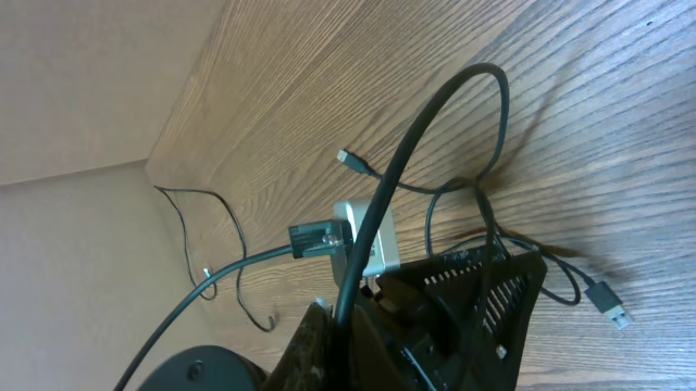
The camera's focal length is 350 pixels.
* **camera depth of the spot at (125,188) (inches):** 38.0
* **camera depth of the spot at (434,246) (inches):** 14.3
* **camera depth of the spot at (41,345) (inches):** 30.4
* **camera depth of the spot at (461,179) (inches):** 12.6
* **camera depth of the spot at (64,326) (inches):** 31.7
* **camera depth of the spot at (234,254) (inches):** 28.5
